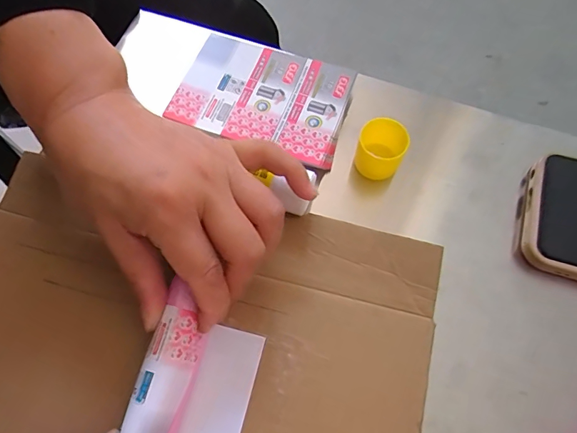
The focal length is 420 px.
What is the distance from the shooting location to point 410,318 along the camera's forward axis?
240 millimetres

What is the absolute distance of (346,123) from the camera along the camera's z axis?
30.3 cm

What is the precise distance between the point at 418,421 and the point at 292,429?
6.6cm

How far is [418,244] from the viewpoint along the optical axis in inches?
9.82

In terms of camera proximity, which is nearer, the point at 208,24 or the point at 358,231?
the point at 358,231

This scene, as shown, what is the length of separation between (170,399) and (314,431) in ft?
0.25

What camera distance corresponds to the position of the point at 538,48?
1.12 m

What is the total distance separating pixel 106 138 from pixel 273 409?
0.16 meters

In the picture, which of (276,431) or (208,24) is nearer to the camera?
(276,431)

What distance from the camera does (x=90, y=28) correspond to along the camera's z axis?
21.2 centimetres

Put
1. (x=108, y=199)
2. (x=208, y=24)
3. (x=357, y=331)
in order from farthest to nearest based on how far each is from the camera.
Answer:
1. (x=208, y=24)
2. (x=357, y=331)
3. (x=108, y=199)

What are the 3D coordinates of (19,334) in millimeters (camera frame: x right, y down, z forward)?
(-156, 68, 244)

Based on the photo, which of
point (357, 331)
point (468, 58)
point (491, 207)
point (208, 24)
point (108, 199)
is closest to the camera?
point (108, 199)

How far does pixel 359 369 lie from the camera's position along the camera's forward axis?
0.23 meters

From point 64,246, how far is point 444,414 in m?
0.24

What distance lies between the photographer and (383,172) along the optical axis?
0.866 ft

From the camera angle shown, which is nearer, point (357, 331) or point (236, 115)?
point (357, 331)

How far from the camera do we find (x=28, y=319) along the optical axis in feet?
0.81

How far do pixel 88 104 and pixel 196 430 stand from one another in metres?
0.17

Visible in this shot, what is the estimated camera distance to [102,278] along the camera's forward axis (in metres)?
0.25

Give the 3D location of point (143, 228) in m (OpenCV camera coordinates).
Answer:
(-0.065, 0.005, 0.190)

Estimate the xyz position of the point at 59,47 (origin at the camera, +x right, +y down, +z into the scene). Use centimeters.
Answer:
(-10.5, -7.7, 19.3)

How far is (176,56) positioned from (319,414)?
282 millimetres
